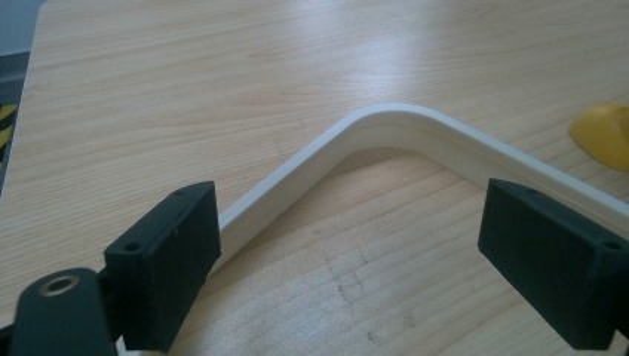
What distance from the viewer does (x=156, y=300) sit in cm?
6.5

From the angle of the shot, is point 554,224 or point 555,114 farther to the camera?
point 555,114

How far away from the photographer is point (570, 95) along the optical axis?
230 mm

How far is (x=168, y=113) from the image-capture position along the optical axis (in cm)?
21.4

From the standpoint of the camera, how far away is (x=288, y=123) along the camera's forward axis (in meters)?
0.208

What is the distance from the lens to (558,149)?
0.646ft

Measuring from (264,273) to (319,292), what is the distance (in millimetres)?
26

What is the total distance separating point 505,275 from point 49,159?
234 millimetres

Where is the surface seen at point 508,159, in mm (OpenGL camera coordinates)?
(90, 9, -150)

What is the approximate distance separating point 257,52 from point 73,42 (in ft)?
0.510

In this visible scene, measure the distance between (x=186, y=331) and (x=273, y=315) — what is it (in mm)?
36

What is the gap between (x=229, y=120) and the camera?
0.210 metres

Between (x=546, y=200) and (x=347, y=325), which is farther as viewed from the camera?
(x=347, y=325)

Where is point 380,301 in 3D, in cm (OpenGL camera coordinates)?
(2.8, -5.4, -14.0)

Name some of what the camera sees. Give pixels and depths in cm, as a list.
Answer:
- white bin [386,126]: 17.8 cm

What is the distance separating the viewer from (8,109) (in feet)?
3.584

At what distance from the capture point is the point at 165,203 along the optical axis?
82 mm

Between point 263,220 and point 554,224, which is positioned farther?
point 263,220
